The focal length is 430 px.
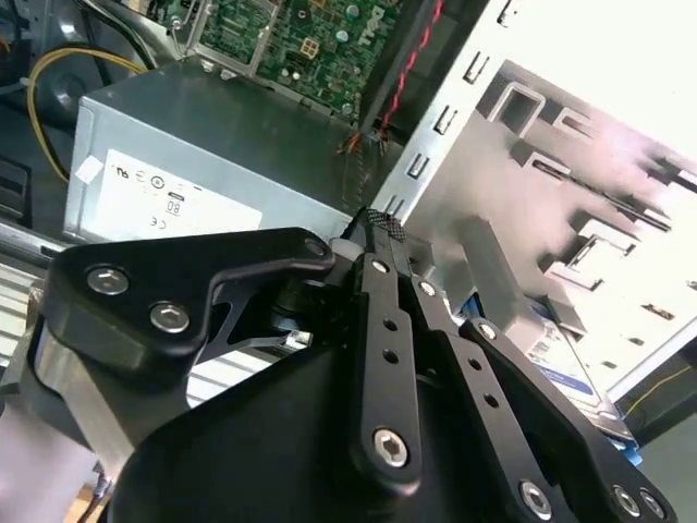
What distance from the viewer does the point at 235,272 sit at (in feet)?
0.31

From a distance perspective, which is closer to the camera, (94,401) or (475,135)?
(94,401)

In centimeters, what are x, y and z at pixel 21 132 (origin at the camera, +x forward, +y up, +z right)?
(30.5, 9.0, -23.3)

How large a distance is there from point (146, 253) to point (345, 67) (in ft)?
0.87

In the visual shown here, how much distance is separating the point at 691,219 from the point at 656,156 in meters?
0.08

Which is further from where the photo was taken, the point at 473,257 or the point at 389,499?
the point at 473,257

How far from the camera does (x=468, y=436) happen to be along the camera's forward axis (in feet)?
0.27

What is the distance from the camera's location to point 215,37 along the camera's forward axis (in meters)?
0.30

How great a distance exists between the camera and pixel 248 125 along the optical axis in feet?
0.82

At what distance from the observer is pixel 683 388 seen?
64.29 inches

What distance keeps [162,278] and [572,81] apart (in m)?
0.34

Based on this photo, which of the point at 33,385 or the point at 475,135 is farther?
the point at 475,135

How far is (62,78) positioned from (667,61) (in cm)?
45.4

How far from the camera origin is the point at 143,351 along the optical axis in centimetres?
6.7

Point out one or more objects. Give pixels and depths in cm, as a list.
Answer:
- disk [558,365]: 33.8 cm

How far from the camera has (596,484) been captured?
0.08 metres

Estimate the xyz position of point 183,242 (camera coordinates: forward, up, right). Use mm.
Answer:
(94, 3, -36)

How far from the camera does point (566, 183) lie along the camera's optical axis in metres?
0.36
